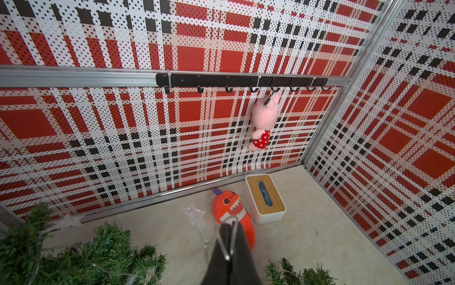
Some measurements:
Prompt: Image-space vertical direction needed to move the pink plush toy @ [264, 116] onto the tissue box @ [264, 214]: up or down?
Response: down

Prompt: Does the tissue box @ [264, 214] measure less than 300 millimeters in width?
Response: yes

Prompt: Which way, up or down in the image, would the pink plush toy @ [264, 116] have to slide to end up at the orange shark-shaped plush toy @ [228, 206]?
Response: down

